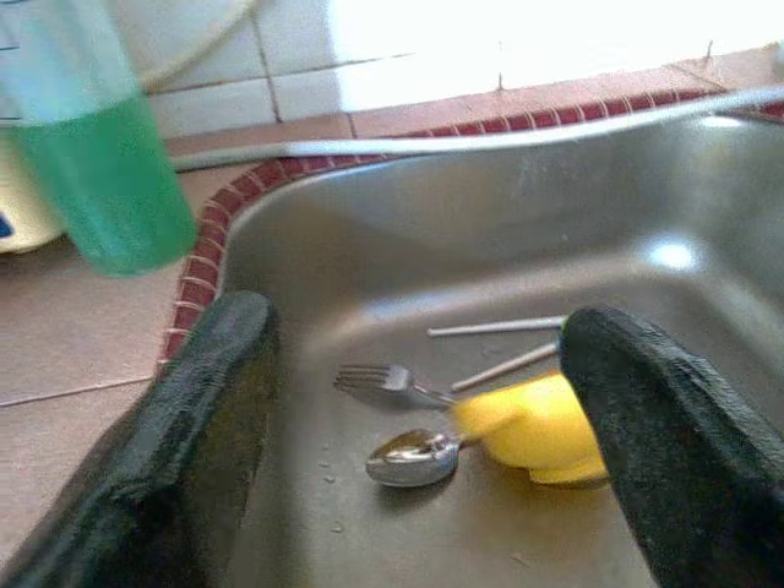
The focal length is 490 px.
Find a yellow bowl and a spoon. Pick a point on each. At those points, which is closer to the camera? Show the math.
Yellow bowl: at (532, 425), depth ~ 27.9 cm
Spoon: at (420, 456), depth ~ 31.6 cm
Compare the depths: 27.9 < 31.6
Answer: yellow bowl
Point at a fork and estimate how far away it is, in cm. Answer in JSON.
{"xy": [390, 379], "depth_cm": 37.6}
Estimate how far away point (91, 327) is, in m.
0.23
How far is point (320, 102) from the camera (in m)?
0.40
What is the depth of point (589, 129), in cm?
35.1
